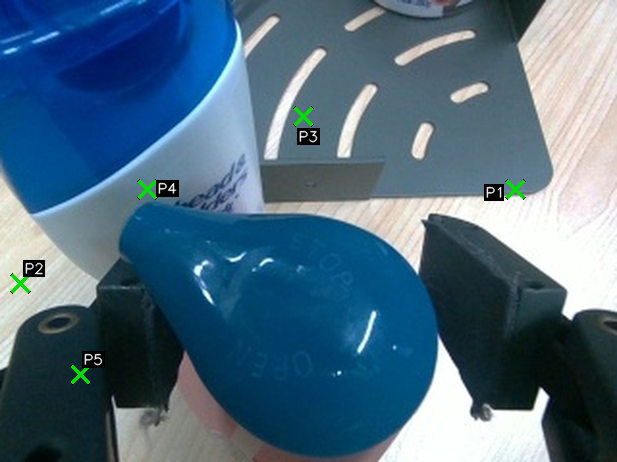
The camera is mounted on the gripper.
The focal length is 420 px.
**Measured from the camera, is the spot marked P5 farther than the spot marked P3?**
No.

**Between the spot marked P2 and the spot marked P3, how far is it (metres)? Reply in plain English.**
Roughly 0.178 m in a straight line.

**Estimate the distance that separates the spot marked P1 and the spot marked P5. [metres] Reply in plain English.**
roughly 0.229 m

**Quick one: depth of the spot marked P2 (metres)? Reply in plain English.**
About 0.200 m.

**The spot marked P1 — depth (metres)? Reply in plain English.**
0.232 m or so.

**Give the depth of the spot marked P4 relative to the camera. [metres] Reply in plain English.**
Approximately 0.069 m.

